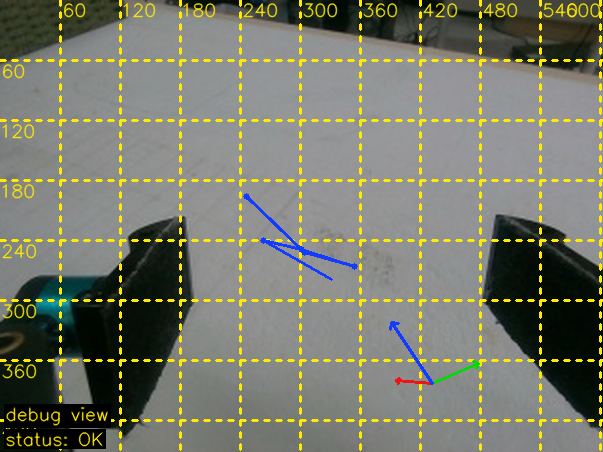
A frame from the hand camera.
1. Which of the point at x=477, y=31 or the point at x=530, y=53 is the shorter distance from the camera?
point at x=530, y=53
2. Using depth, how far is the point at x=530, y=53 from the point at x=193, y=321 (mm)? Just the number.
2306
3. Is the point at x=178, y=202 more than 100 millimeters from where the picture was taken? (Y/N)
Y
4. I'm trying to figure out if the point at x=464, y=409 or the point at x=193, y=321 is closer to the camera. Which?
point at x=464, y=409
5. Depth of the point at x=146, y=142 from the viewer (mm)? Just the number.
307
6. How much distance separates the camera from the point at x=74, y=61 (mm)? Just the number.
430
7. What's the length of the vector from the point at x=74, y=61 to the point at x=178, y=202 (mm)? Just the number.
289
